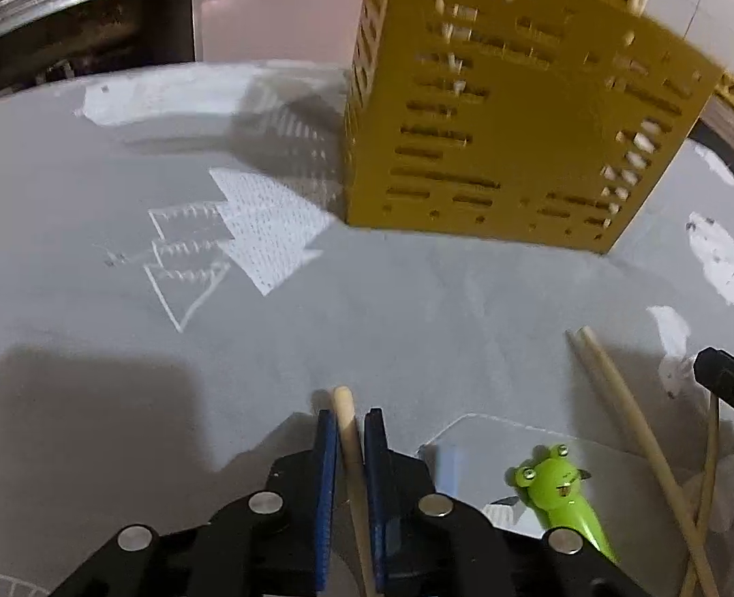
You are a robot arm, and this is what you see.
Relative to the camera, point (206, 537) sits at a depth of 0.06 m.
From the viewpoint of this photo, point (358, 128) is 0.16 m away.
The estimated depth of point (146, 291) from the camera is 0.15 m.
Along the camera's viewing axis, point (148, 518) is 0.10 m out.
Between point (326, 125) and point (137, 280), the object deeper in the scene is point (326, 125).
